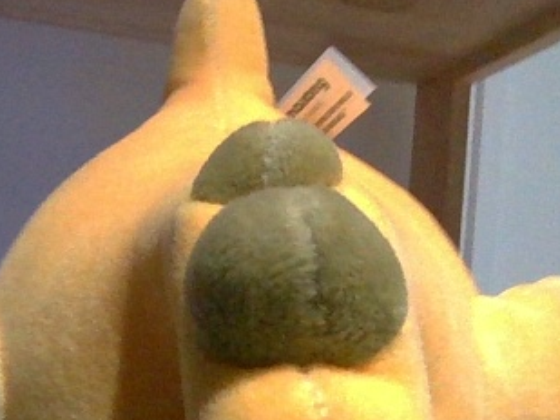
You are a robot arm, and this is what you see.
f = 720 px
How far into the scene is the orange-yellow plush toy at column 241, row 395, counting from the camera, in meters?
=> ~0.066 meters
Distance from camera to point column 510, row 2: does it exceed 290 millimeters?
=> yes
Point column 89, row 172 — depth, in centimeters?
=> ~15.1 centimeters
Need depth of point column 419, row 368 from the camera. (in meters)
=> ~0.077 meters
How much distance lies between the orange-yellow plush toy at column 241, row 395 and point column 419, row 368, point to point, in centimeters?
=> ~2.1 centimeters
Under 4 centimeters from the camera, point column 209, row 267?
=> no
